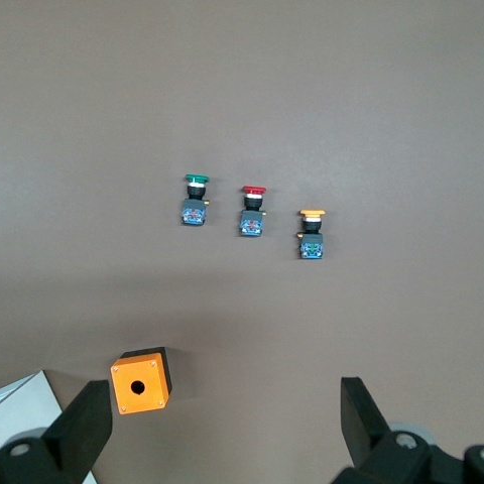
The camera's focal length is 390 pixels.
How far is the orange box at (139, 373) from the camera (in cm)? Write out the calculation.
Physical span ≈ 9.3 cm
Edges: (136, 351), (146, 411)
Apparent span = sqrt((146 - 136)^2 + (411 - 351)^2) = 61 px
Distance from the camera = focal length * physical span / apparent span = 390 * 9.3 / 61 = 59.5 cm
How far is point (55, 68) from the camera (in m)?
0.616
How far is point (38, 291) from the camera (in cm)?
64.6
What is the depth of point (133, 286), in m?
0.647
